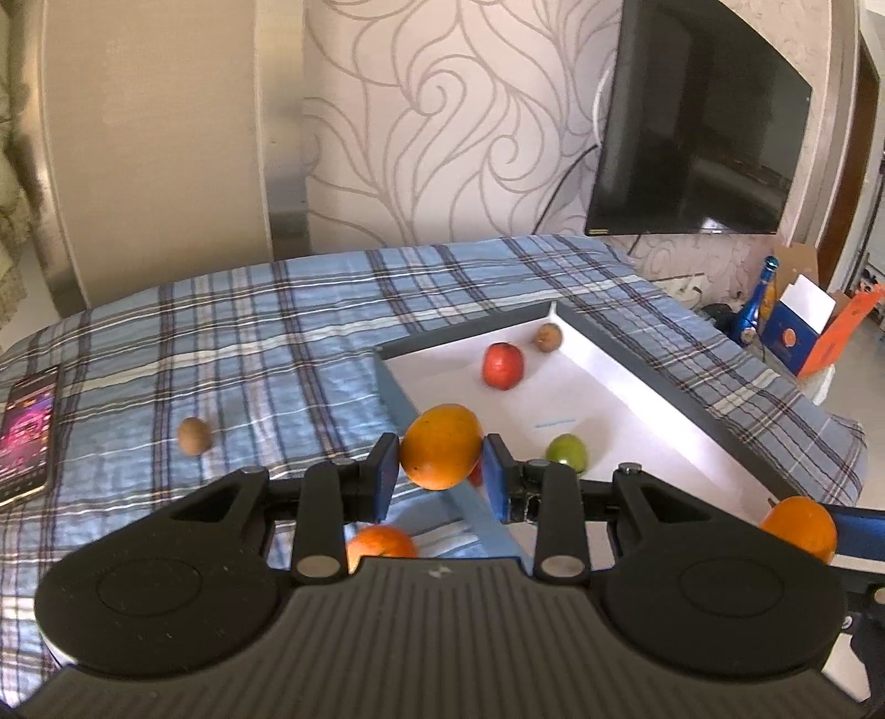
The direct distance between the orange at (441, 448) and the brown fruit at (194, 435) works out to 19.1 cm.
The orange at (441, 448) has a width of 2.7 cm.
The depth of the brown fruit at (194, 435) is 23.6 cm.
